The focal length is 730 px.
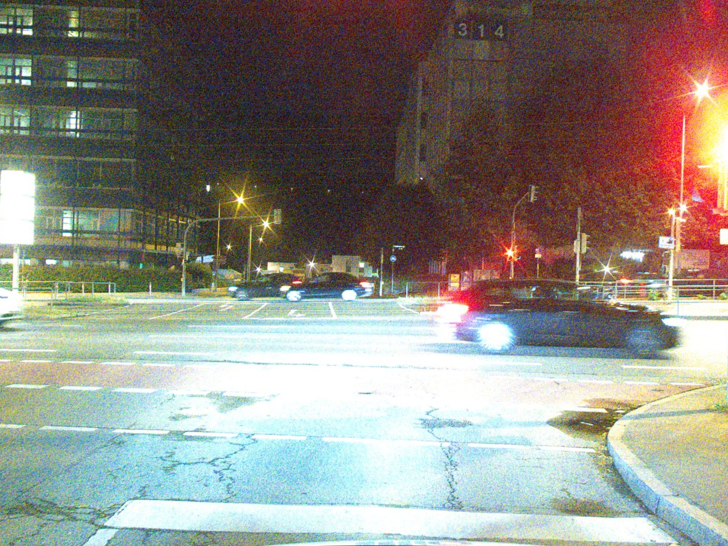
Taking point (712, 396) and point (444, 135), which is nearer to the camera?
point (712, 396)

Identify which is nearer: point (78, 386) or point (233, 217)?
point (78, 386)

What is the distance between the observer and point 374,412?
839cm

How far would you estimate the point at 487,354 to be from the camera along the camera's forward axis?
47.6ft

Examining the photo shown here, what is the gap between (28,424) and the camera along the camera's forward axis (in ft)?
23.8

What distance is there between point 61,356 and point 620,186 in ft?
152

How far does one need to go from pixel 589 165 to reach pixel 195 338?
43.3 metres

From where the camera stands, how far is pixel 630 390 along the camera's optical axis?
1044cm

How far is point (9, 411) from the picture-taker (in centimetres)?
791

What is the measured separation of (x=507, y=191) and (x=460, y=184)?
134 inches

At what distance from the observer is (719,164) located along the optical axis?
8.83m

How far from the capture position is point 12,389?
30.5ft

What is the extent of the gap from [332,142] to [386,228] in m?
27.8

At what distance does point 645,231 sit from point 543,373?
42445mm

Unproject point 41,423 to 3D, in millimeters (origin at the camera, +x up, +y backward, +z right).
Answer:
(-1417, -7318, -3190)

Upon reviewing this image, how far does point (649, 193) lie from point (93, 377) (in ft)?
153

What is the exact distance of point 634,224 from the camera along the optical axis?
5077cm

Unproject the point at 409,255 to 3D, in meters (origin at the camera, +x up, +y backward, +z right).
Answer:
(1.38, -58.97, 3.65)

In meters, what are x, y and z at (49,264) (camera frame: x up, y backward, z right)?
(0.79, -67.30, -28.58)

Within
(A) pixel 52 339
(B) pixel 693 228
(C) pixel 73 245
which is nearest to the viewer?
(A) pixel 52 339

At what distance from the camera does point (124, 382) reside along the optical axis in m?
9.96

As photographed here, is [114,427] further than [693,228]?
No

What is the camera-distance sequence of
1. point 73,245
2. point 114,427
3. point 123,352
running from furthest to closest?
point 73,245
point 123,352
point 114,427
